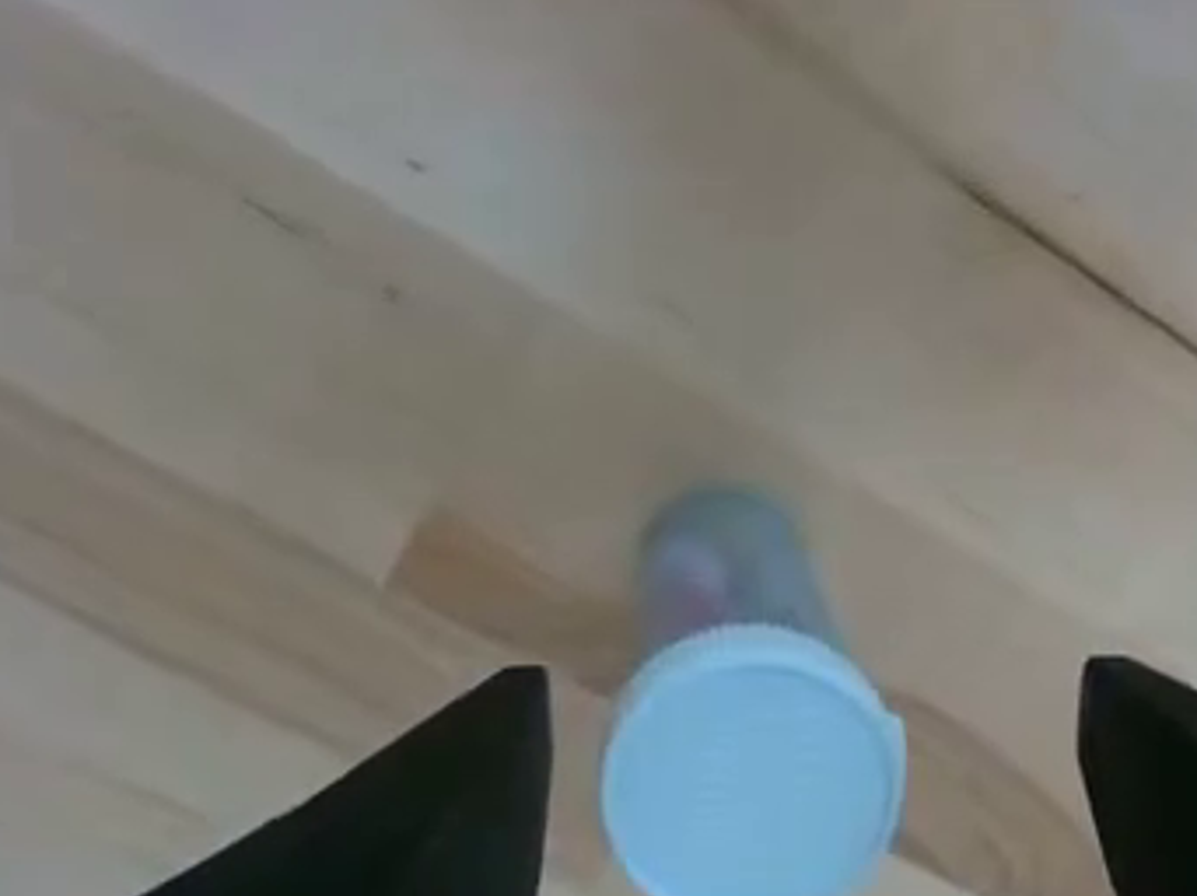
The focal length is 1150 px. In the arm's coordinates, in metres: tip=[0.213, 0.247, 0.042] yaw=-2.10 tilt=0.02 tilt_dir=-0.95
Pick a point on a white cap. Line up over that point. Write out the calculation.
White cap: pixel (750, 785)
Spot straight below the gripper: (842, 722)
Offset right in the image ≈ -0.009 m
Offset up in the image ≈ -0.001 m
Image right, in the arm's axes = (cos(yaw), sin(yaw)) = (cos(-2.10), sin(-2.10)) = (-0.505, -0.863)
Image up, in the arm's axes = (-sin(yaw), cos(yaw)) = (0.863, -0.505)
Move = offset right × image right + offset up × image up = -0.009 × (-0.505, -0.863) + (-0.001) × (0.863, -0.505) = (0.004, 0.008) m
New position = tip + move = (0.213, 0.247) + (0.004, 0.008) = (0.217, 0.255) m
Distance to move = √(0.004² + 0.008²) = 0.009 m
Already lined up (within 0.02 m)? 0.009 < 0.02, so yes
